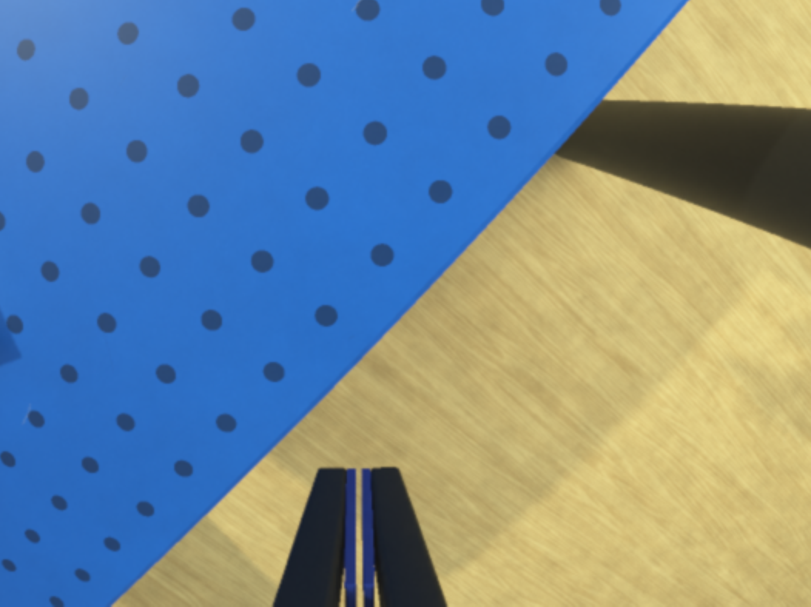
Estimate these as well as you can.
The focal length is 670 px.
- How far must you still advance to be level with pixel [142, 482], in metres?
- 0.053 m.
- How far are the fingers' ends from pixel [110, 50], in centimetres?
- 12.3 cm.
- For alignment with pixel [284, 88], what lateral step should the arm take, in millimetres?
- Left: 18 mm.
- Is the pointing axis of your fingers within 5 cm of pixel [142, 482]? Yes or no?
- No.
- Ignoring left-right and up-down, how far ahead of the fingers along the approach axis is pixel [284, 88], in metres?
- 0.047 m.
